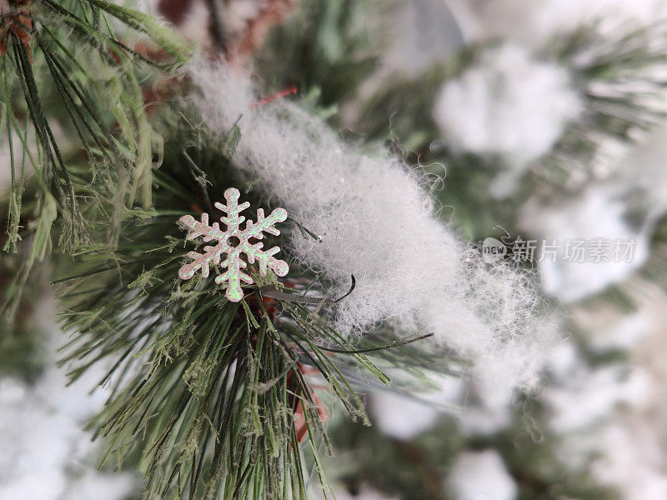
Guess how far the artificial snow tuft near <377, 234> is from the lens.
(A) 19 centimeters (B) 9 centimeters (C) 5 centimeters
B
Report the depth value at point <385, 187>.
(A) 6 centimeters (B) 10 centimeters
B
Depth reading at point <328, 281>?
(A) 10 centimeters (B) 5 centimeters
A
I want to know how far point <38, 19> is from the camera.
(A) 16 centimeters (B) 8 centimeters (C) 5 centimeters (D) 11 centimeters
B
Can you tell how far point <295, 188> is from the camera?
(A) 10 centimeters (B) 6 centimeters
A
